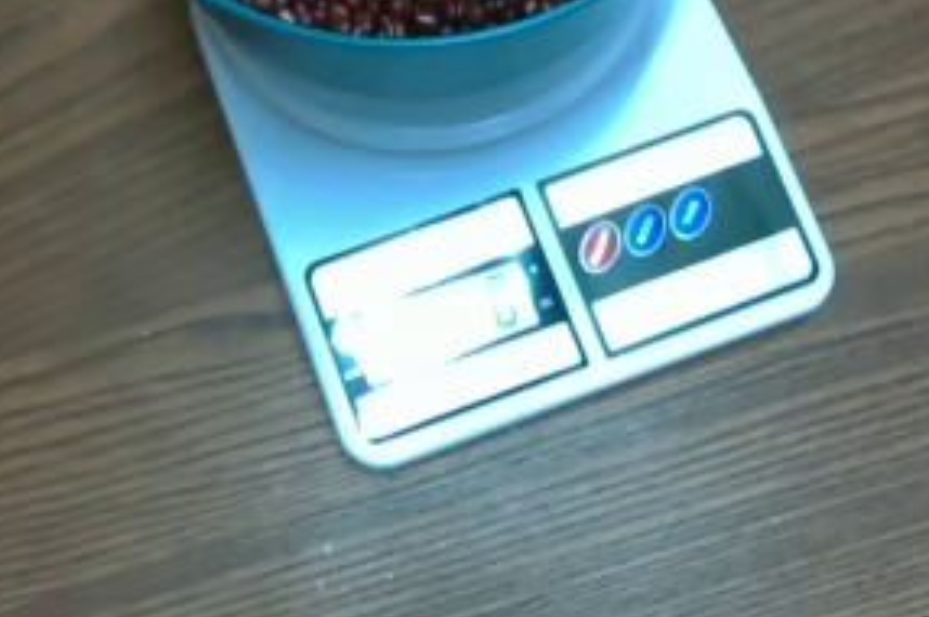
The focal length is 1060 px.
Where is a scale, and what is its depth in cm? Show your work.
Pixel: (540, 235)
Endpoints: (271, 246), (746, 71)
Span in the image = √((746 - 271)² + (246 - 71)²) = 506 px
True span ≈ 15.2 cm
Distance = focal length × true span / span in the image = 1060 × 15.2 / 506 = 31.8 cm
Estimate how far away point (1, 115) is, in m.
0.353
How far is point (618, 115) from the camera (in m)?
0.315
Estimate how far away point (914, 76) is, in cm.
33.8
